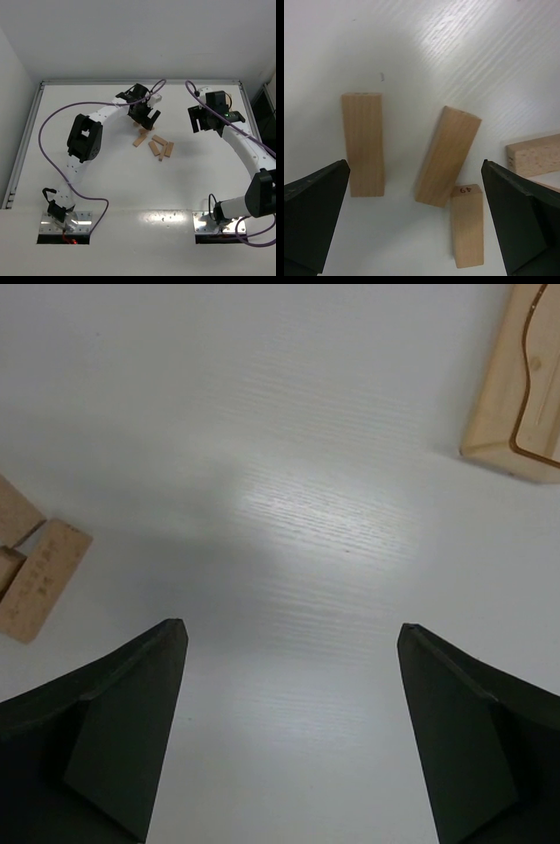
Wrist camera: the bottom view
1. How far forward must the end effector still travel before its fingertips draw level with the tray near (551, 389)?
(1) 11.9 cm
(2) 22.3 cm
2
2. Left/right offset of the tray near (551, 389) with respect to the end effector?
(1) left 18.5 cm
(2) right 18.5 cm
2
